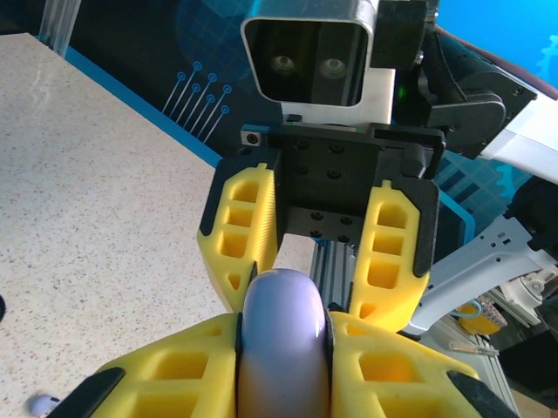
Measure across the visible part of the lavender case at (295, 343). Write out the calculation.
Physical size ≈ 1.9 cm
Endpoints: (242, 342), (329, 345)
Size in pixels = √((329 − 242)² + (345 − 342)²) = 87 px
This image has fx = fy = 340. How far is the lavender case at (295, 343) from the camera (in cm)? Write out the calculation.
Distance from the camera = focal length × physical size / size in pixels = 340 × 1.9 / 87 = 7.4 cm
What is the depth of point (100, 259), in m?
0.428
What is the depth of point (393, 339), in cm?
7.3
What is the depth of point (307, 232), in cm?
19.6
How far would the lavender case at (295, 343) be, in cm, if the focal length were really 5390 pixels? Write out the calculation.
Distance from the camera = focal length × physical size / size in pixels = 5390 × 1.9 / 87 = 117.7 cm
